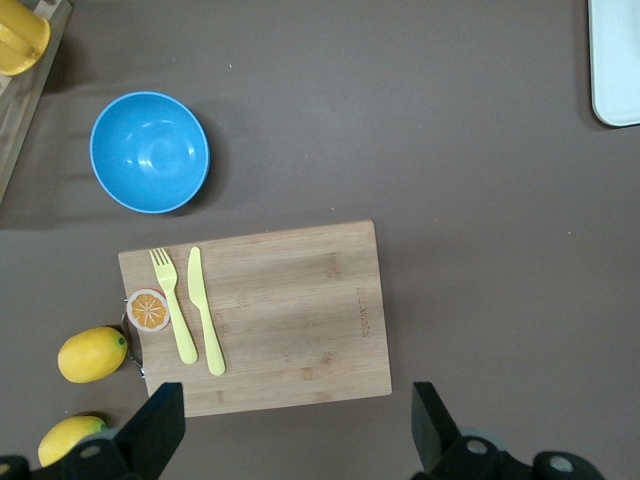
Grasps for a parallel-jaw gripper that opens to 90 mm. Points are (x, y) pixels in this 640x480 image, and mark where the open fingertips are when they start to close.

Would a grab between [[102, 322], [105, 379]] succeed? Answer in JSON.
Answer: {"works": true}

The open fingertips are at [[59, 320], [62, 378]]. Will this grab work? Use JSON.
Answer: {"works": false, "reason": "slips"}

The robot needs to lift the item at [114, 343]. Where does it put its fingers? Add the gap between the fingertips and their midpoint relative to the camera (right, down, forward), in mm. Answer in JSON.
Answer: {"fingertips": [[76, 325], [119, 376]], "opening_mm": 87, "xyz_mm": [-293, 139, 501]}

